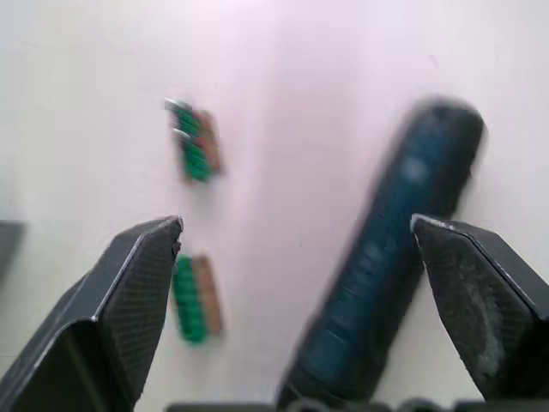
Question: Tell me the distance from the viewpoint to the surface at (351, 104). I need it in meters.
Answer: 0.164 m, roughly.

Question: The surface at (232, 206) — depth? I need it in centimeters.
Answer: It's roughly 17.8 cm from the lens.

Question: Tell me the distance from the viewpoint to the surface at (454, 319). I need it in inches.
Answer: About 3.1 in.

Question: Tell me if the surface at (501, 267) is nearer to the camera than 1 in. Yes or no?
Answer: no

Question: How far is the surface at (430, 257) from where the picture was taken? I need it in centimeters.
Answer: Close to 9.3 cm.

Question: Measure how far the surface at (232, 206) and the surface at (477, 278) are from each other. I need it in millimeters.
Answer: My estimate is 127 mm.

